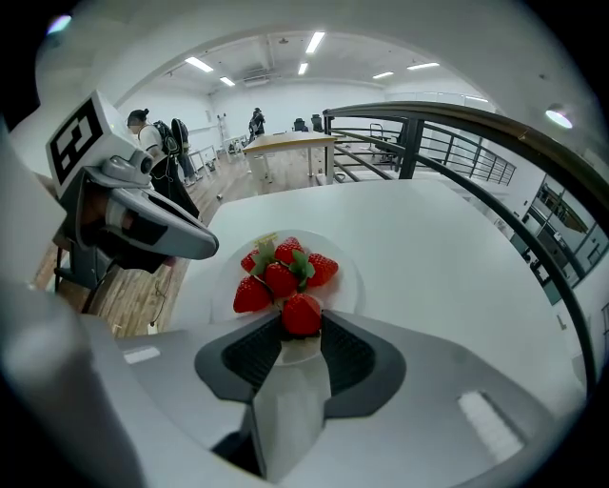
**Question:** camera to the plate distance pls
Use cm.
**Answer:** ~13.4 cm

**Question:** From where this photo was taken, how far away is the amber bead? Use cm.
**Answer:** no amber bead in this image

